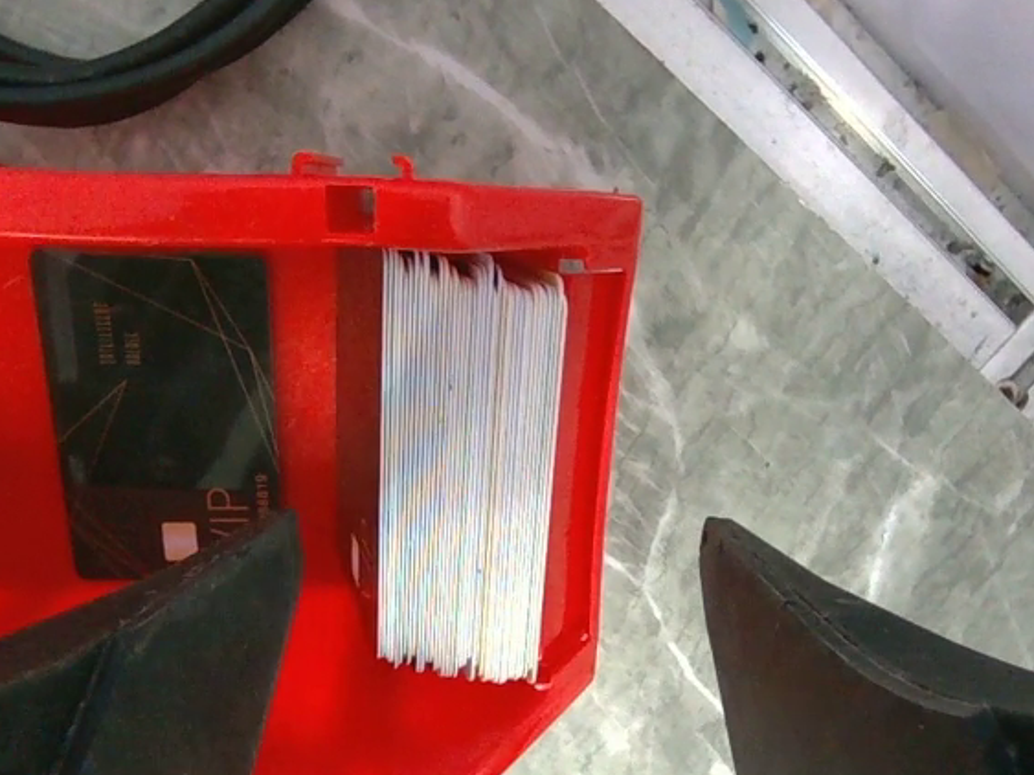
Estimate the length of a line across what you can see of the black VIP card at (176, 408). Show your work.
Physical size ~ 5.2 cm
Endpoints: (53, 416), (271, 402)
Size in the image = sqrt((271 - 53)**2 + (416 - 402)**2) = 218 px
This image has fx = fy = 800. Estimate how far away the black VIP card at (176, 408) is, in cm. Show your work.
Distance = focal length * physical size / size in the image = 800 * 5.2 / 218 = 19.1 cm
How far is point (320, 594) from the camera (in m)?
0.208
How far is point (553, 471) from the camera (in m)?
0.156
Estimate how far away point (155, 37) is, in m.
0.161
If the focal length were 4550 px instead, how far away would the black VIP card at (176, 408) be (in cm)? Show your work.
Distance = focal length * physical size / size in the image = 4550 * 5.2 / 218 = 108.5 cm
